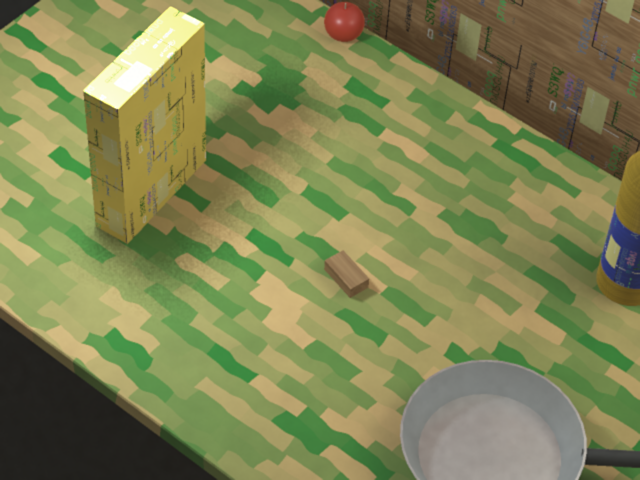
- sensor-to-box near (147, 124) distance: 2.38 metres
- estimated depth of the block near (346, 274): 2.46 metres
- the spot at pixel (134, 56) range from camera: 2.34 metres
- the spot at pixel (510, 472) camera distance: 2.29 metres
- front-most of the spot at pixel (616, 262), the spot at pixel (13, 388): the spot at pixel (616, 262)
